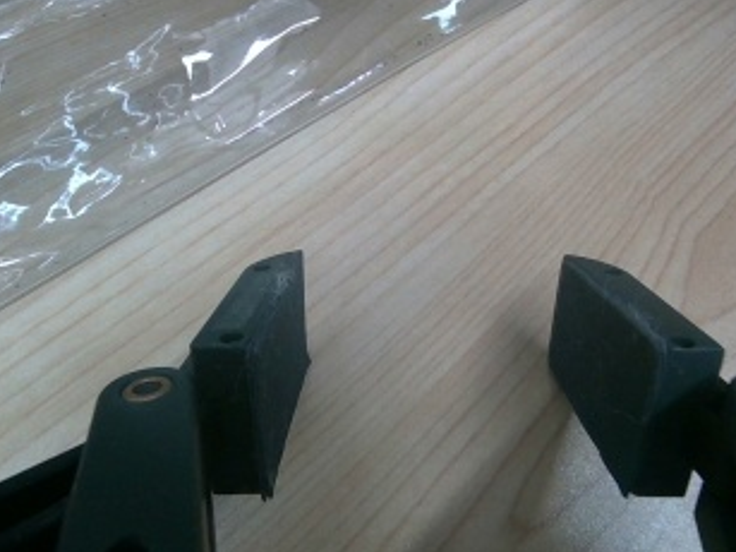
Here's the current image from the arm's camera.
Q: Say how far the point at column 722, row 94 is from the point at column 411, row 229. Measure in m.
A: 0.102
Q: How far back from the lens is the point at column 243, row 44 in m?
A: 0.160
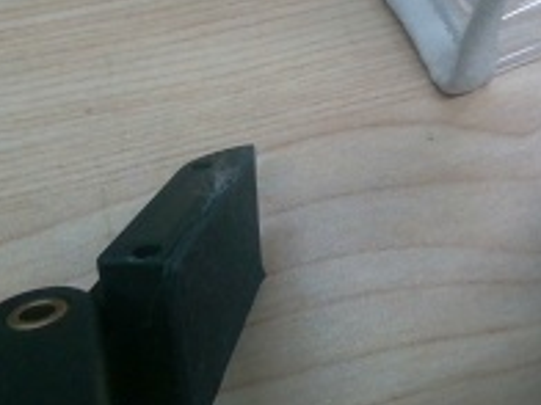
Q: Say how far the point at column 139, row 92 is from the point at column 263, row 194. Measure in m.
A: 0.038
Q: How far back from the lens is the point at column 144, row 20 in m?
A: 0.145
